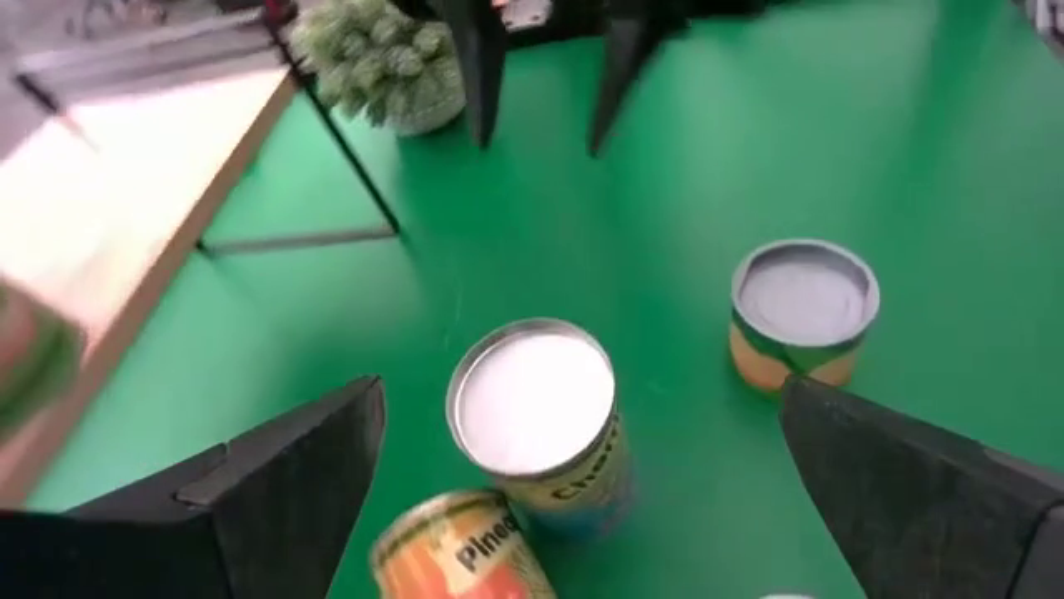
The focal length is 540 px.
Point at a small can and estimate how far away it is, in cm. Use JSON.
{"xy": [534, 416], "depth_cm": 20.1}
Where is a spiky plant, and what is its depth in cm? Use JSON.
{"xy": [378, 55], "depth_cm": 42.6}
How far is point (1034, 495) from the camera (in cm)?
6.1
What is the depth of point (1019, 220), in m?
0.319
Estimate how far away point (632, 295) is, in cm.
34.8
